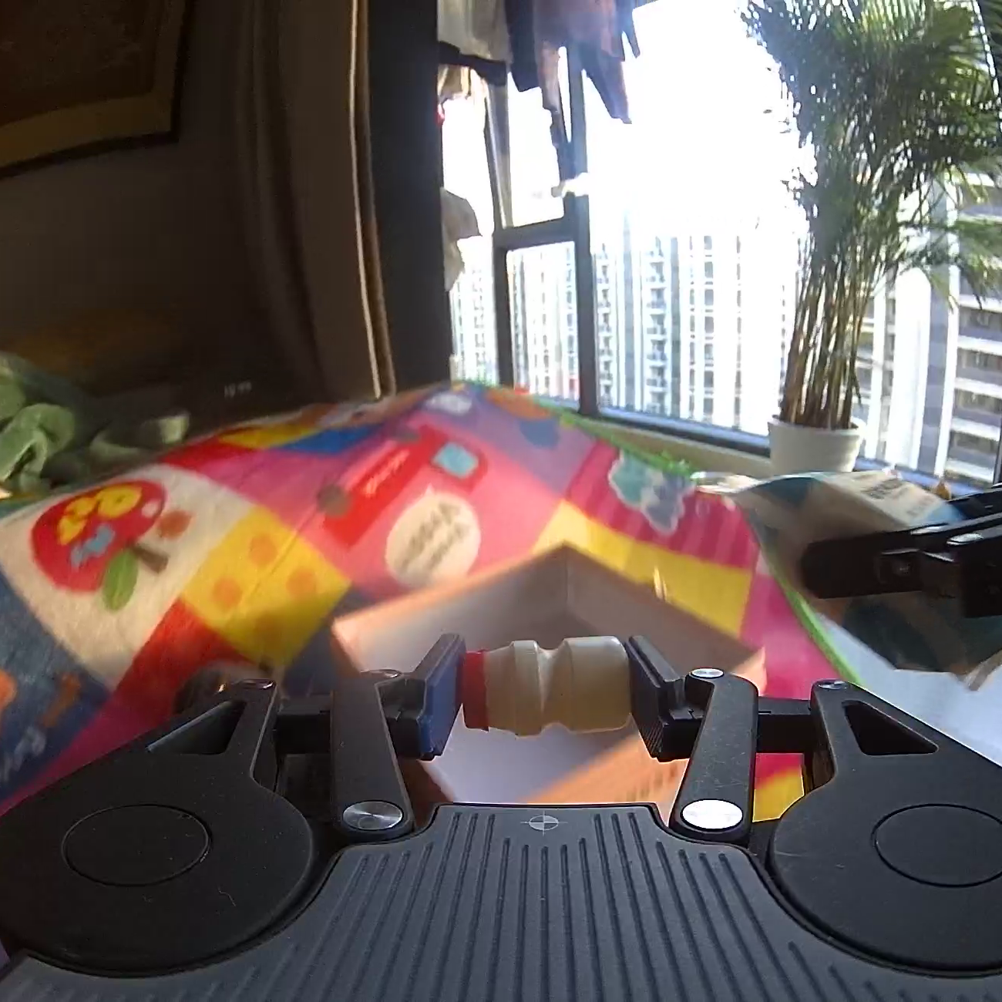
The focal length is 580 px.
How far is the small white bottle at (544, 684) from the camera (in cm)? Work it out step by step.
Actual span ≈ 1.7 cm
Opposite edges: (542, 648), (547, 725)
Span in pixels = √((547 - 542)² + (725 - 648)²) = 77 px
Depth = focal length · actual span / span in pixels = 580 · 1.7 / 77 = 12.8 cm
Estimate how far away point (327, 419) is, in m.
0.621
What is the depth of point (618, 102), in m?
1.681
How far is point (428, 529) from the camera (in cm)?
45.5
